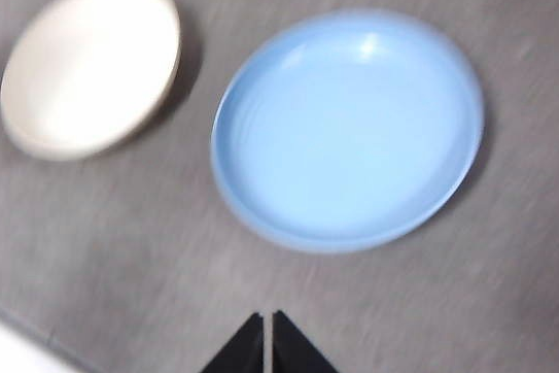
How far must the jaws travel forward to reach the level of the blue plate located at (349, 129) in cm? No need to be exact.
26 cm

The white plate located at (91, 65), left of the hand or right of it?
left

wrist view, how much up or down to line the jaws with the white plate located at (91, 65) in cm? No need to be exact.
4 cm up

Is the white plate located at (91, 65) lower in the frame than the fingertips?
no

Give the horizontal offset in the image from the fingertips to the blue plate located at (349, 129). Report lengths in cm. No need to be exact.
7 cm right

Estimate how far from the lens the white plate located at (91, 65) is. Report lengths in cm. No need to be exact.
47 cm

